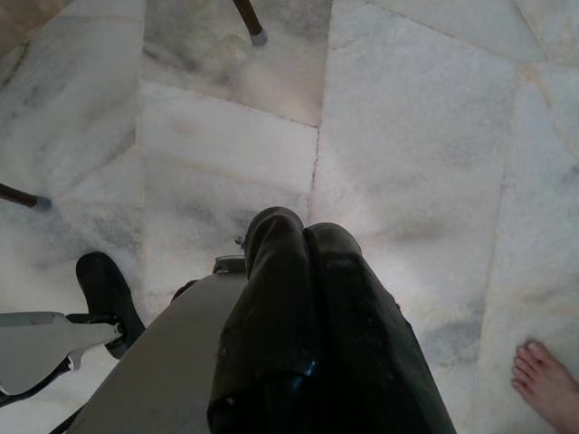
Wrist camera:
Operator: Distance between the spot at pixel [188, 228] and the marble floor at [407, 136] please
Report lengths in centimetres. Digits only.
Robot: 40.1
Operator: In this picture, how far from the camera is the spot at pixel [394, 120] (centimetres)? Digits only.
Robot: 60.8
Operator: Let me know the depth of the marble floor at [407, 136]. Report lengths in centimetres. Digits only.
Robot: 61.1
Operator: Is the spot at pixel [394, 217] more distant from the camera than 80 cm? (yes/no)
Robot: no
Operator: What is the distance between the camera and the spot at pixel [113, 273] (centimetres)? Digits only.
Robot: 62.3
